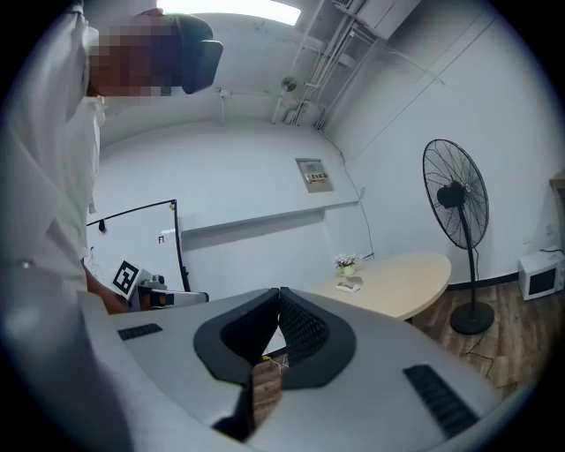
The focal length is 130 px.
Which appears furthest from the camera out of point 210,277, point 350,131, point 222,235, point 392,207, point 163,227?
point 350,131

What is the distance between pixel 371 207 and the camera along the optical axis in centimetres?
178.4

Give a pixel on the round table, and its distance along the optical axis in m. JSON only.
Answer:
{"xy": [397, 281], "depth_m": 0.519}

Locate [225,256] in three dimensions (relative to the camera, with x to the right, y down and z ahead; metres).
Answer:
(-0.586, 0.331, 1.241)

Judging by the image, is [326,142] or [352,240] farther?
[326,142]

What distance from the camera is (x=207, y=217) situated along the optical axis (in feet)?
3.81

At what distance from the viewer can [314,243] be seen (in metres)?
1.57

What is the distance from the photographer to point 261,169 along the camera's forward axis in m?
1.51

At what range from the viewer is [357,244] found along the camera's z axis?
5.489 ft

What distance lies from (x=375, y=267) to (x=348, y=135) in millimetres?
2022

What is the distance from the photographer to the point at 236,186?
134.5 centimetres

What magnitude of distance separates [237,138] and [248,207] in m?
1.05

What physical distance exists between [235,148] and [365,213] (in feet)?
6.83

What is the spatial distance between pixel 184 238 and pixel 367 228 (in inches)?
93.26

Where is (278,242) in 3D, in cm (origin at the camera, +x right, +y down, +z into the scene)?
(-6.4, 21.0, 144.8)

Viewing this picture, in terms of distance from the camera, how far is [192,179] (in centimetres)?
122.5

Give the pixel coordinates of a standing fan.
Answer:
(455,200)

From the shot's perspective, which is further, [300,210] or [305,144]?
[305,144]

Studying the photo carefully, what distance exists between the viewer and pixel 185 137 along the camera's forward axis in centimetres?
135.5
